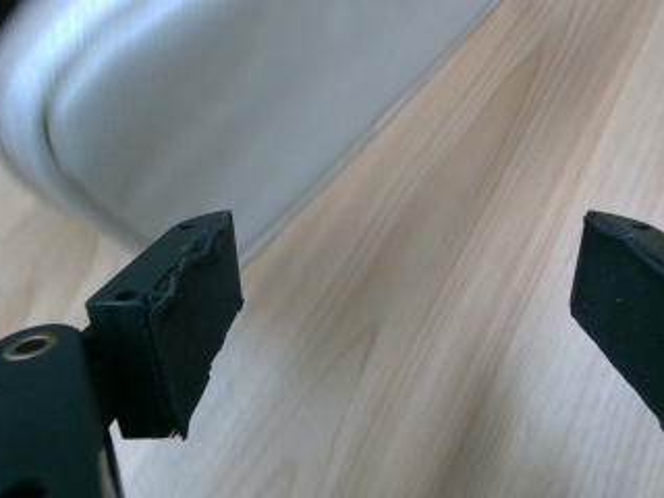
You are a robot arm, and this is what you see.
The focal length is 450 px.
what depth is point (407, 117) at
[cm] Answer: 18.9
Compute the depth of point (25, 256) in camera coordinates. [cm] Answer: 19.5
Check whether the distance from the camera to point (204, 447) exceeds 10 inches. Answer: No.
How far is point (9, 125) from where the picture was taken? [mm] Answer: 93
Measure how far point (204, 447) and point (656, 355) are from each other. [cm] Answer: 13.1
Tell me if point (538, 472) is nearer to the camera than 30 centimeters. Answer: Yes.
